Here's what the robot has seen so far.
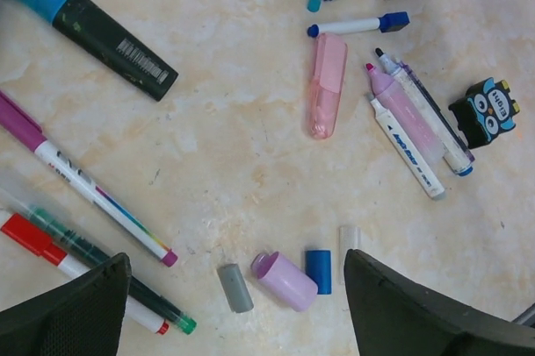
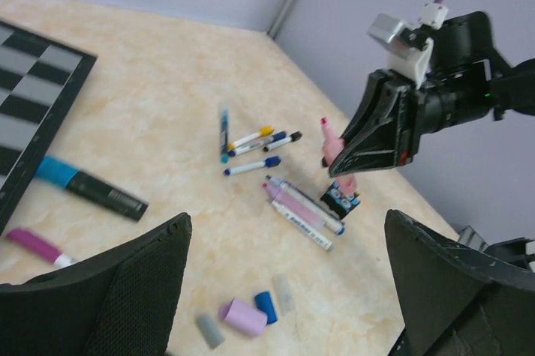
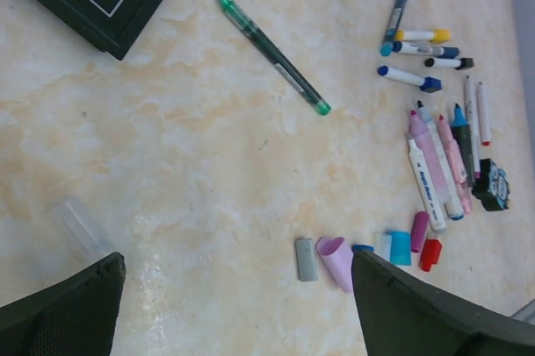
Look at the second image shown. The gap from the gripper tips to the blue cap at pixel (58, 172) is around 272 mm.
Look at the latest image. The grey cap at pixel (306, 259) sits 134 mm from the gripper's fingertips.
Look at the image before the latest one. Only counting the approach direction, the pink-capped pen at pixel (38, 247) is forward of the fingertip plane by 43 mm.
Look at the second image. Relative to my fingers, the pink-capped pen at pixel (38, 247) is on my left.
